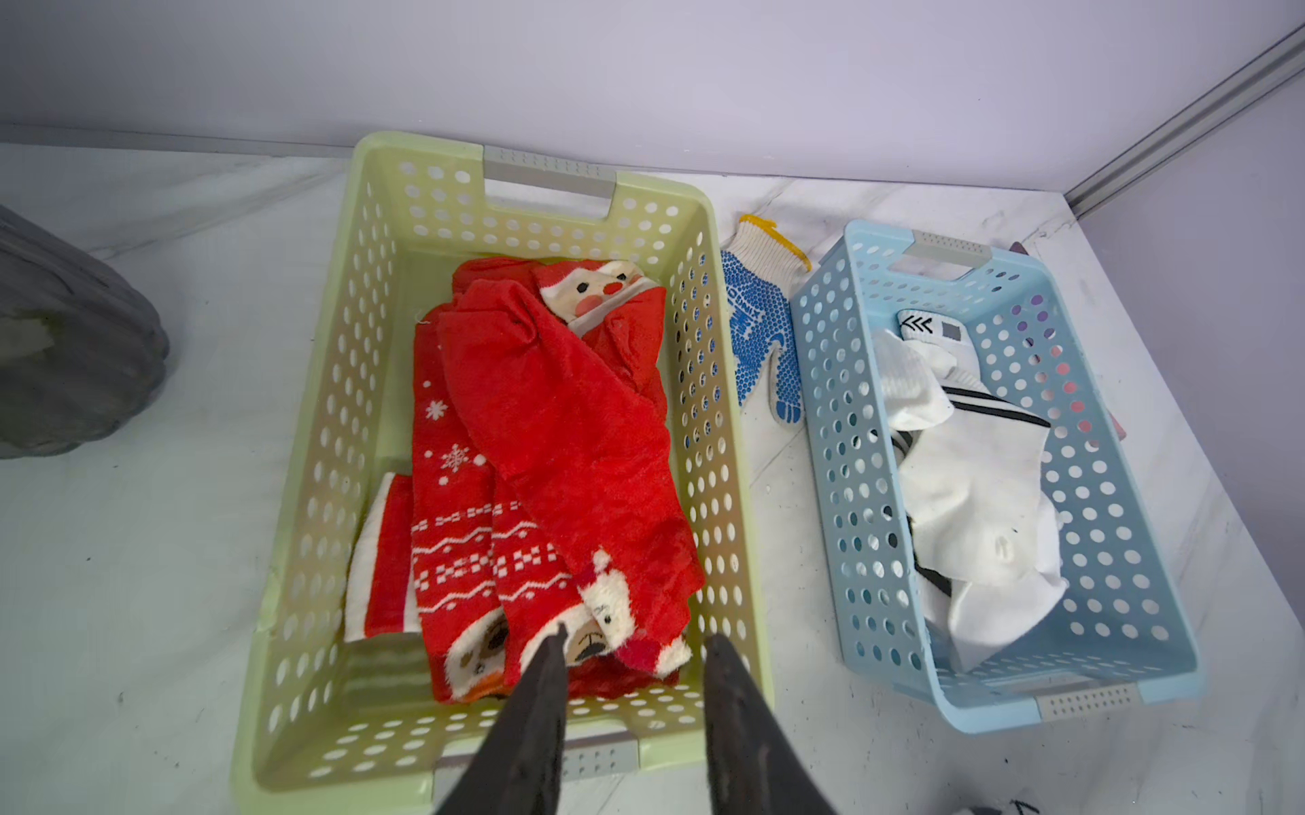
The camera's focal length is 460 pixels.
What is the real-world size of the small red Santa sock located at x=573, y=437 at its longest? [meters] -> 0.183 m
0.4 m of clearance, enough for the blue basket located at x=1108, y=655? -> yes
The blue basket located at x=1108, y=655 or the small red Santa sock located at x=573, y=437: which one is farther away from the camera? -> the blue basket
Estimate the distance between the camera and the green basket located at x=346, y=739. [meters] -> 0.198 m
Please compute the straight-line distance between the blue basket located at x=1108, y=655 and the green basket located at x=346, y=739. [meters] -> 0.468 m
